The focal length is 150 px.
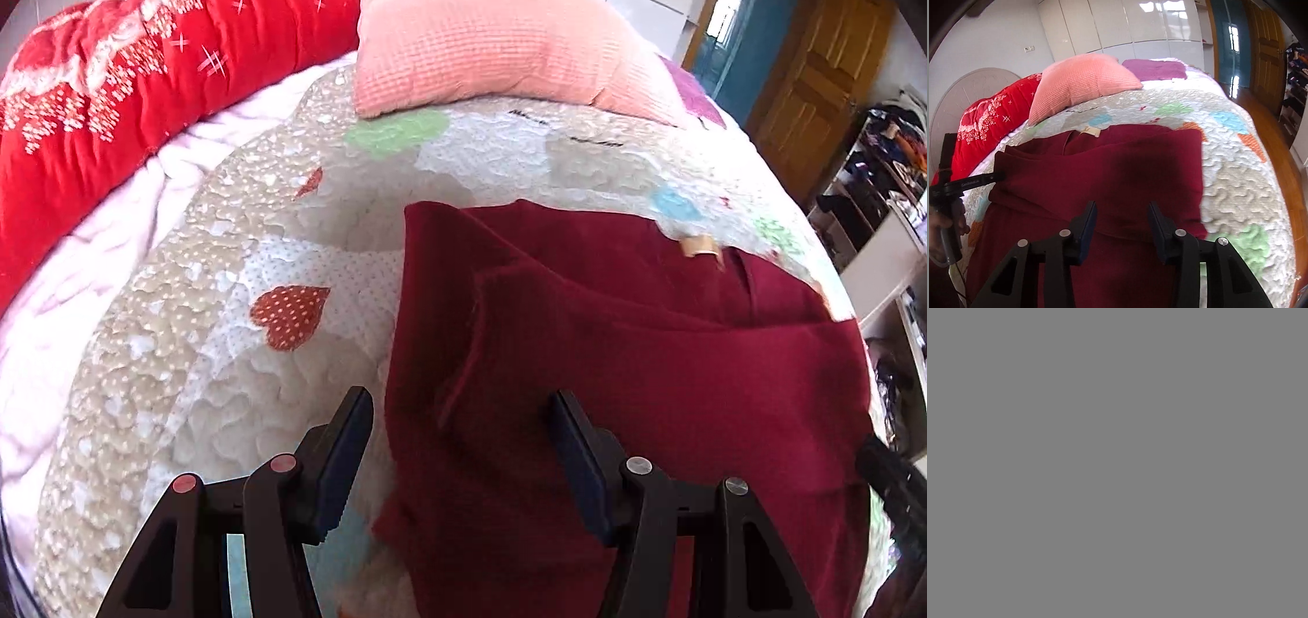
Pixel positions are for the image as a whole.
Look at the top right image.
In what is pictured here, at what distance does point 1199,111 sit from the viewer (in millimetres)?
265

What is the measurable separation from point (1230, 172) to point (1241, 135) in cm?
11.0

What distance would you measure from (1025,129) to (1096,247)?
52.4cm

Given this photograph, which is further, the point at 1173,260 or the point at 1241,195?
the point at 1241,195

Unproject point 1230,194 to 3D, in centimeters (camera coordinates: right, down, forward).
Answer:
(13.6, 3.2, 13.9)

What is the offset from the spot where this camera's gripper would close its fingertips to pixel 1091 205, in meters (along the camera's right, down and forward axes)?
(-0.023, -0.009, -0.021)

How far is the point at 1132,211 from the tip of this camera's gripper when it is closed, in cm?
2.5

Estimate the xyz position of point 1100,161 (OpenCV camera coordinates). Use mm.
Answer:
(-26, -11, 200)

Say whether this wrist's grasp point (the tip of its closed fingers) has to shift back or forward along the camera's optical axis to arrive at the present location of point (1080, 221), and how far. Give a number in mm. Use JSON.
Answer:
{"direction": "back", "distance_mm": 40}

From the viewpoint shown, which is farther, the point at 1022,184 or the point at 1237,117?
the point at 1237,117

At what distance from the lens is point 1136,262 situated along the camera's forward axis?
0.379 feet

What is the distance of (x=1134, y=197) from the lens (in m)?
0.16

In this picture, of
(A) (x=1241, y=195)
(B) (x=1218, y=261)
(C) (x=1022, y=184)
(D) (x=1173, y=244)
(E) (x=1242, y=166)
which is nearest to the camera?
(B) (x=1218, y=261)

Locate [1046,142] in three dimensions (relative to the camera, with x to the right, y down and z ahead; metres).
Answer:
(-0.171, -0.061, 0.309)

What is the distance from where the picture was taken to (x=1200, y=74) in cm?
51.7

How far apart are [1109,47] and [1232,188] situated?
2.03 m

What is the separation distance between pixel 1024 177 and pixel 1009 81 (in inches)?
69.85

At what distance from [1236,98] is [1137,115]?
6.797 ft

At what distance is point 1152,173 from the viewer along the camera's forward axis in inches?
6.36

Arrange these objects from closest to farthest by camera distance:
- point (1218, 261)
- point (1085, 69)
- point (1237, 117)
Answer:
point (1218, 261) → point (1237, 117) → point (1085, 69)

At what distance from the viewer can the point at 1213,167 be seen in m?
0.17

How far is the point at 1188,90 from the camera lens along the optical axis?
14.57 inches

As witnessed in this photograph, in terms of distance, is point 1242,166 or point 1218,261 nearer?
point 1218,261

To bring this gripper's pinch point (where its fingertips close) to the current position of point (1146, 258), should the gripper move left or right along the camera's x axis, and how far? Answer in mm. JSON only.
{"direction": "right", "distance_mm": 24}

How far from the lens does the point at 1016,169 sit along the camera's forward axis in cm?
22.4

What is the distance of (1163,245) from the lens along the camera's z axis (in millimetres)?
72

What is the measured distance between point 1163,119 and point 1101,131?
13.0 centimetres
